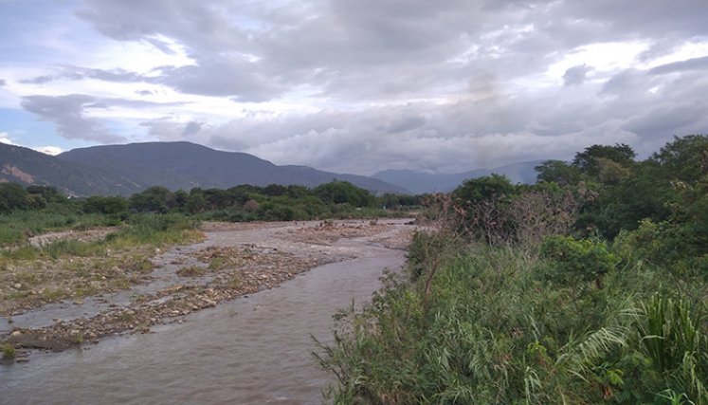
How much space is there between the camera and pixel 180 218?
3831cm

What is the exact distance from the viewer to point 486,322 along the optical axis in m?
6.29

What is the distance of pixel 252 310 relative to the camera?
41.3 feet

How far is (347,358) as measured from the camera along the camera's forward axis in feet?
19.9

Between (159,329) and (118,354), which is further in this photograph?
(159,329)

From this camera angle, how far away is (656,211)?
13.4 meters

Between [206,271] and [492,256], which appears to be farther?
[206,271]

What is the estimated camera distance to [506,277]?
8055mm

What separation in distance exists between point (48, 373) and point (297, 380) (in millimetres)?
4089

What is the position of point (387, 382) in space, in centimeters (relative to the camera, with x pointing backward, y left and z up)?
(-545, -36, -197)

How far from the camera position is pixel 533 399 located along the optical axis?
450 cm

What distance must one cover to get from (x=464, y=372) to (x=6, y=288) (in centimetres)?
1340

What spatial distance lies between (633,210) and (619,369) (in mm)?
10905

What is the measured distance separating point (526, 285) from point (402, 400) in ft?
10.5

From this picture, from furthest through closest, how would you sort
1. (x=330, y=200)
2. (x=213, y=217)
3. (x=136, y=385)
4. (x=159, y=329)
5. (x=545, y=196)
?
1. (x=330, y=200)
2. (x=213, y=217)
3. (x=545, y=196)
4. (x=159, y=329)
5. (x=136, y=385)

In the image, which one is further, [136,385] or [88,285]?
[88,285]

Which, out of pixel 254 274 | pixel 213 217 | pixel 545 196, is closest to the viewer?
pixel 545 196

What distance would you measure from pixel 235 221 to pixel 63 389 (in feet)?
141

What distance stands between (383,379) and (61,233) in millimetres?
33690

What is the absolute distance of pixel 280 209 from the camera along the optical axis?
5303 cm

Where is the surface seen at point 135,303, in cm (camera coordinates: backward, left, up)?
(-1275, 560, -257)

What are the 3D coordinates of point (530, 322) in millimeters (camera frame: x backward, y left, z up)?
(-5902, -2087, -1414)

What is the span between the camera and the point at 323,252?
83.6 feet
